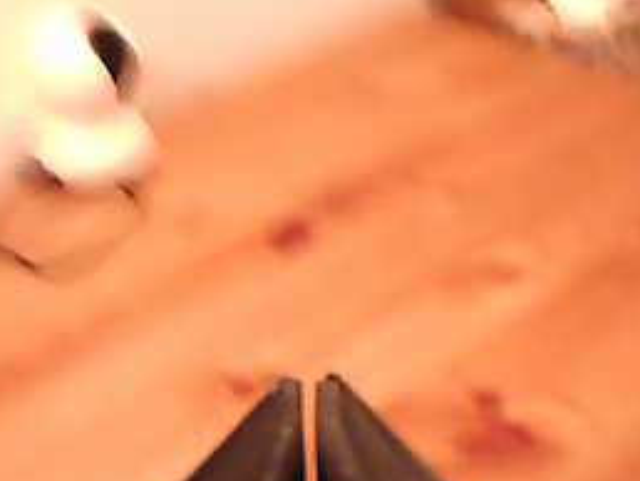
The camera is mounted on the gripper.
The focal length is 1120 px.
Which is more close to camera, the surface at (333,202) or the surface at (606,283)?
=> The surface at (606,283).
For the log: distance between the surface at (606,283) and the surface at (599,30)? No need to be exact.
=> 345 mm.
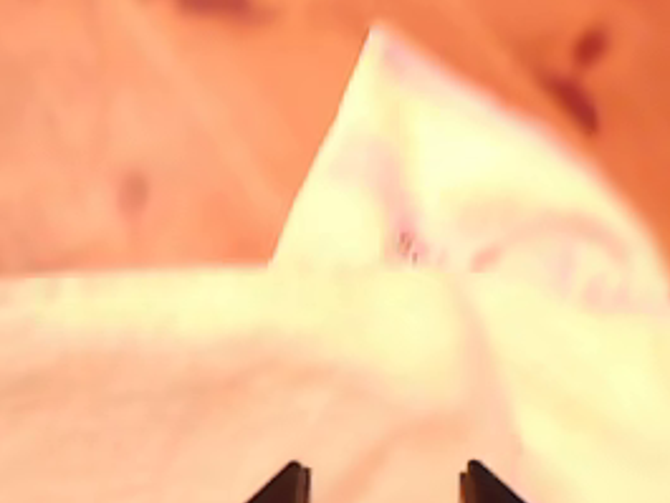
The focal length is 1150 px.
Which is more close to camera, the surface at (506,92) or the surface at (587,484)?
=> The surface at (587,484).
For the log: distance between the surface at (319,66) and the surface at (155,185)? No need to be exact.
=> 70 mm.
